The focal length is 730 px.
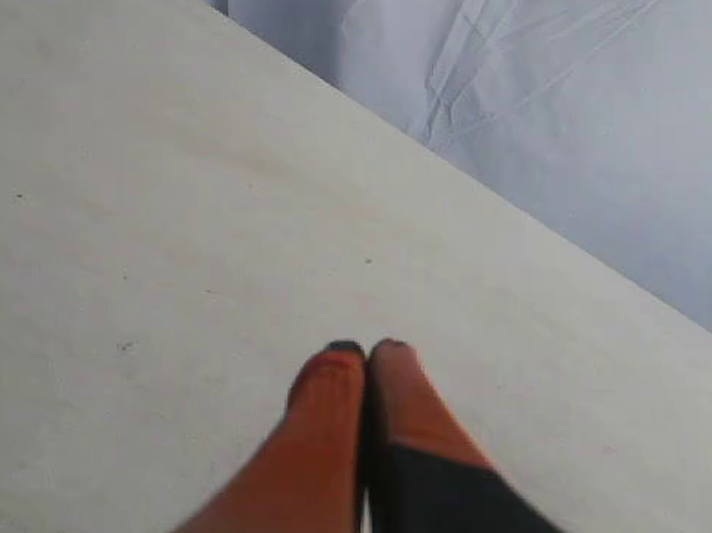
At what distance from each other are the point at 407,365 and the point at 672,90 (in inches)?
30.69

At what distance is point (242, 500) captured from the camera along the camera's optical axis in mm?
75

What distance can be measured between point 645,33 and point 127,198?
1.928 ft

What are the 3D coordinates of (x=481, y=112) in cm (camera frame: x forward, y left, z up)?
(83.7, -14.6, 17.8)

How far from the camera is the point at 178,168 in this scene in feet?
1.51

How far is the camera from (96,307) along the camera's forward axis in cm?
35.2

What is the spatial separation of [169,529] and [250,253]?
18.0 centimetres

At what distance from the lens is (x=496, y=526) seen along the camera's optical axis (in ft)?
0.23

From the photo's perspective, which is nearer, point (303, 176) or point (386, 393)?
point (386, 393)

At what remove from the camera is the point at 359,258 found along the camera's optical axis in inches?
19.94

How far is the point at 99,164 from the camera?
0.42 meters

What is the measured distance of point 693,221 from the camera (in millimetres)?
860

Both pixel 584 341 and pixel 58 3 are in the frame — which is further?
pixel 584 341

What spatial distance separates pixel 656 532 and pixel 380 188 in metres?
0.31

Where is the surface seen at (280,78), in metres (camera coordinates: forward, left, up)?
(0.636, 0.067, 0.166)

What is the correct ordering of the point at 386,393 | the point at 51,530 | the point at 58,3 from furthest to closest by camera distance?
the point at 58,3 → the point at 51,530 → the point at 386,393

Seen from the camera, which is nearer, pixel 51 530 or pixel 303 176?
pixel 51 530

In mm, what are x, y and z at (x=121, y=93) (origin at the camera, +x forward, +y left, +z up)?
(484, 156, 116)

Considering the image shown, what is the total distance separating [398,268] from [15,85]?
272 mm

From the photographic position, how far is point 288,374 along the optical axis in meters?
0.39

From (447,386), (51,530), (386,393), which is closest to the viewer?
(386,393)

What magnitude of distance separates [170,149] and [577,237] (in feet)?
1.90

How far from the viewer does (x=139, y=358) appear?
34.6 cm
